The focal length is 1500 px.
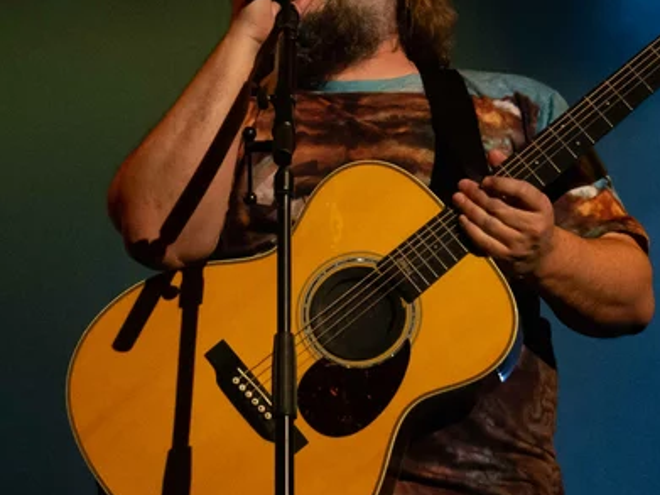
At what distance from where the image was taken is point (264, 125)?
118 inches

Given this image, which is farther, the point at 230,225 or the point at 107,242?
the point at 107,242

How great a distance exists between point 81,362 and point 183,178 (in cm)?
38

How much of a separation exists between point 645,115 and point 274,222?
6.59 feet

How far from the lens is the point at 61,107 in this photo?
184 inches

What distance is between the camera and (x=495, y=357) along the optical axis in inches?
99.6

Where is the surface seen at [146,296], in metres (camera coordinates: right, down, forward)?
(-0.34, 0.09, 2.73)

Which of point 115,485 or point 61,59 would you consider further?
point 61,59

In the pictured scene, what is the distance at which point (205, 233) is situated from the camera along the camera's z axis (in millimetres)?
2784

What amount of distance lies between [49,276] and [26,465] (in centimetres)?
57

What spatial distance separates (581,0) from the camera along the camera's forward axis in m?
4.68

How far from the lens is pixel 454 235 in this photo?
2.66 metres

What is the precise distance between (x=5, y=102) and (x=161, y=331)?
2.23 m

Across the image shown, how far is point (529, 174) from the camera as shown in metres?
2.75

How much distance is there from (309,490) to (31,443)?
2.00 m

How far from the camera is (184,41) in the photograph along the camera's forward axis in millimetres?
4748

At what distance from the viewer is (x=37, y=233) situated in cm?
451

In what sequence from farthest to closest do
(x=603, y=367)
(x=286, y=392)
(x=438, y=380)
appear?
(x=603, y=367)
(x=438, y=380)
(x=286, y=392)

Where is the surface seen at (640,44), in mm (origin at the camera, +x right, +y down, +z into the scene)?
(928, -608, 4589)

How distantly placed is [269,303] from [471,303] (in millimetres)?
360

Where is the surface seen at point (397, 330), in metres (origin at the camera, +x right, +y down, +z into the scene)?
(0.12, 0.14, 2.61)

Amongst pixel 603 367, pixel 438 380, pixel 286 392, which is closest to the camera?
pixel 286 392

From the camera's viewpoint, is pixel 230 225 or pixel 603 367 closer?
pixel 230 225
